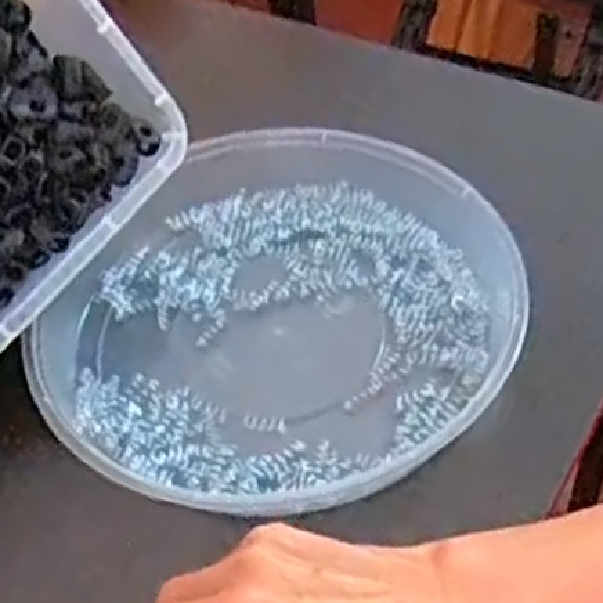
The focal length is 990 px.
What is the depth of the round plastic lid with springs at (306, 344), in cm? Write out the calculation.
Edges: (22, 335), (527, 335)
Real size ≈ 24.7 cm
Size in pixels = 527 - 22 = 505 px
Distance = focal length · real size / size in pixels = 990 · 24.7 / 505 = 48.4 cm
